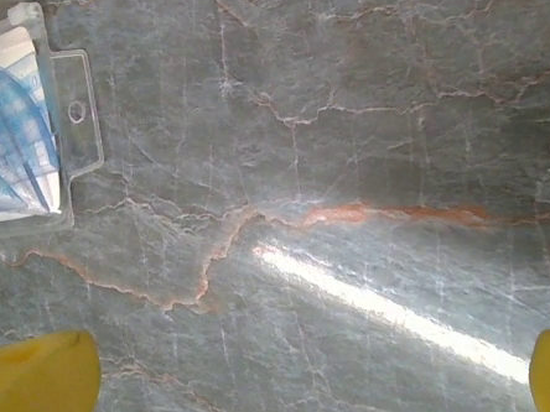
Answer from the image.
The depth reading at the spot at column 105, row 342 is 20.8cm.
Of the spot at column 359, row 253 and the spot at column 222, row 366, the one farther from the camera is the spot at column 222, row 366.
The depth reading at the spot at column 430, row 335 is 13.7cm.
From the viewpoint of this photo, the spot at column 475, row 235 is 12.5cm away.
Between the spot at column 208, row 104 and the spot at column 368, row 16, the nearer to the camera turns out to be the spot at column 368, row 16.
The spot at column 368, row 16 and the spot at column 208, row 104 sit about 6.0cm from each other.
